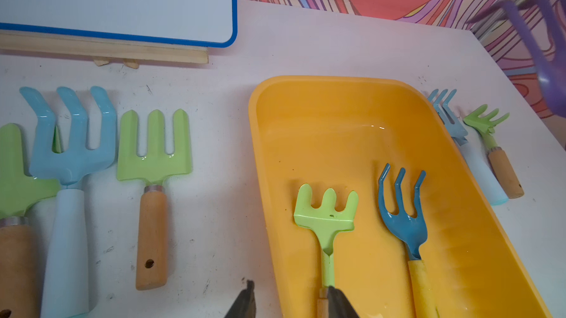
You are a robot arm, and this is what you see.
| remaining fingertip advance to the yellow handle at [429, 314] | 7.8 cm |
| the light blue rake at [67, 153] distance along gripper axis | 13.6 cm |
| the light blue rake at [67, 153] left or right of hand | left |
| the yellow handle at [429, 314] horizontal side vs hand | right |
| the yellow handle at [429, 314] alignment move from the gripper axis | 14.8 cm to the right and 13.1 cm down |
